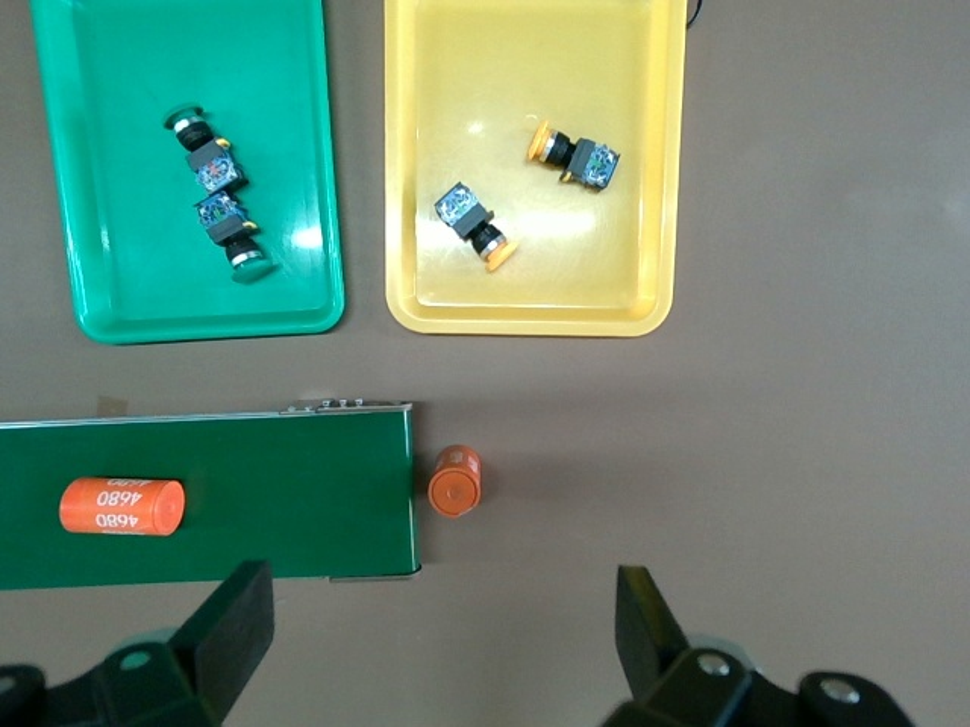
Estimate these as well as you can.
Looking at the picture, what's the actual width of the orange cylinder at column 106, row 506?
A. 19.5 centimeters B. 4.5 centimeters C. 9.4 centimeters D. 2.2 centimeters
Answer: B. 4.5 centimeters
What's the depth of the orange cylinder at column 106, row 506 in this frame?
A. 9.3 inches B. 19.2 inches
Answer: B. 19.2 inches
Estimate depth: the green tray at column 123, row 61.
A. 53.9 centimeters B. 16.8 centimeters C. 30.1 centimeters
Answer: A. 53.9 centimeters
